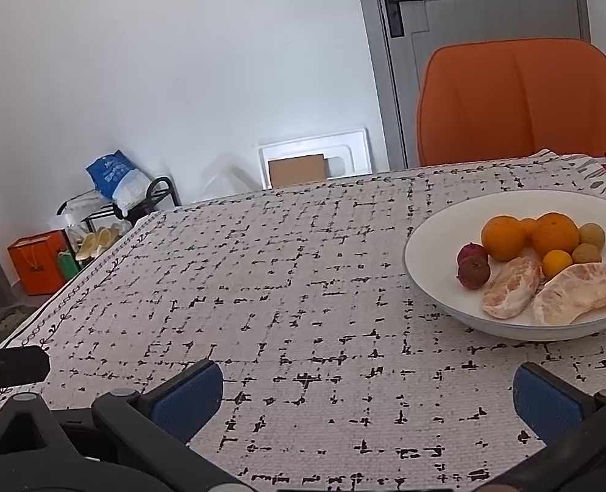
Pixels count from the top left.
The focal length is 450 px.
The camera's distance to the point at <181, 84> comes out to 188 cm.
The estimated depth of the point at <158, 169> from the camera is 210 cm.
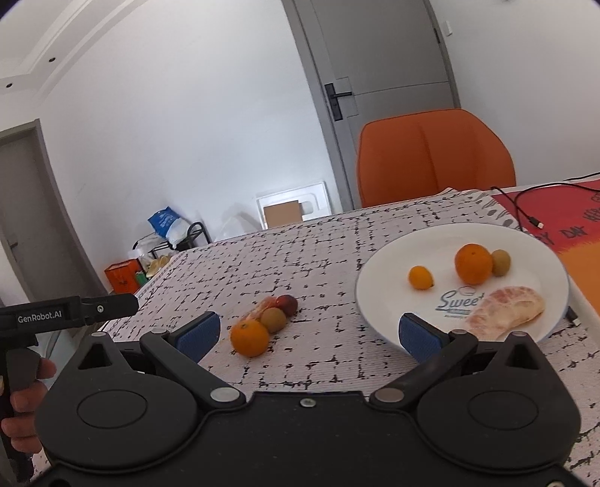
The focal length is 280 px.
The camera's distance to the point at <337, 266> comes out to 36 cm.
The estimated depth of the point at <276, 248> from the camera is 48 cm.
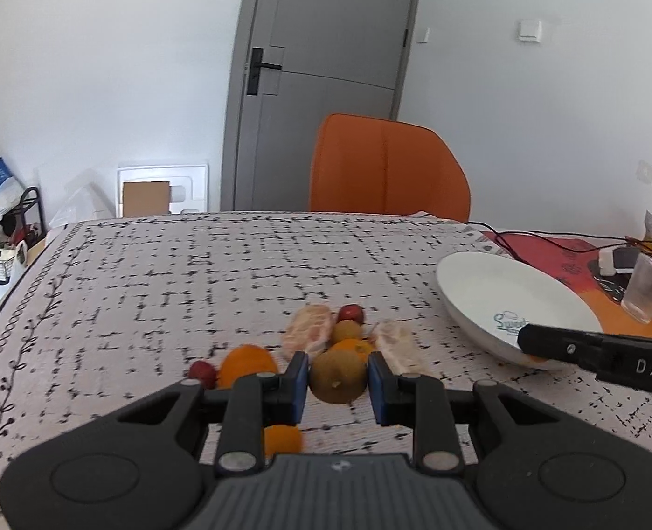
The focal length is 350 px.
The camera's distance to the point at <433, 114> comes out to 145 cm.
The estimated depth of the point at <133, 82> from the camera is 127 cm.
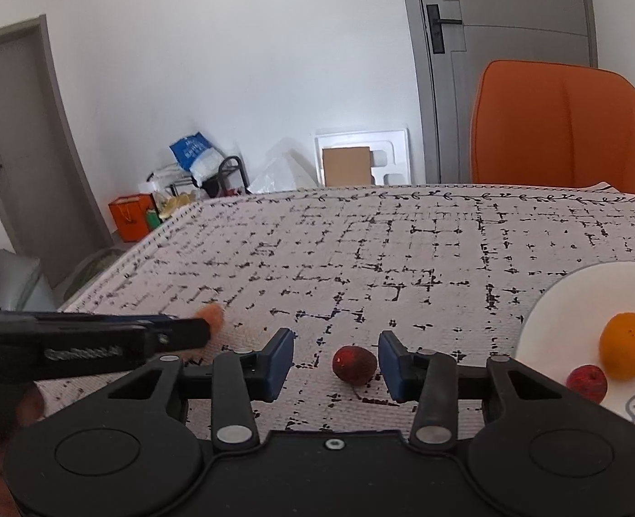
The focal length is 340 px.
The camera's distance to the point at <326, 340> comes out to 22 cm.
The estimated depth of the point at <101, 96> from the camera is 187 cm.
